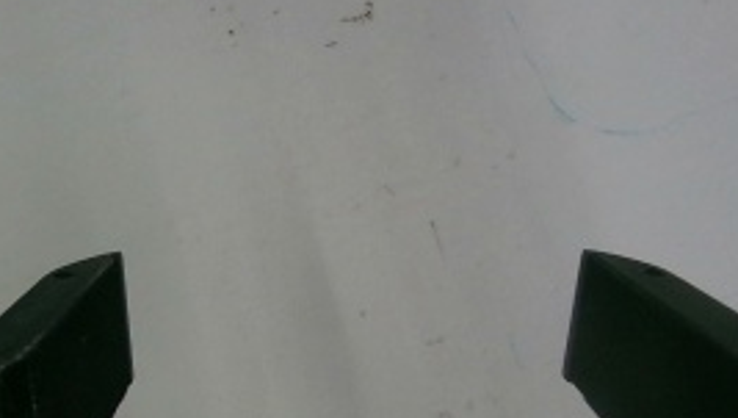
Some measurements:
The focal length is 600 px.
Camera distance of the surface at <150, 300>? -> Around 21.8 centimetres.
From this vantage point, how far off is the surface at <675, 195>? -> The surface at <675, 195> sits about 25.4 centimetres away.
For this image, determine the depth of the surface at <501, 314>. -> It's roughly 23.4 centimetres from the lens.
Using depth, how far is the surface at <501, 314> from the surface at <89, 51>? -> Roughly 19.4 centimetres in a straight line.
The surface at <89, 51> is how far from the camera? -> Close to 23.8 centimetres.
camera to the surface at <570, 48> distance pls -> It's 26.3 centimetres away.
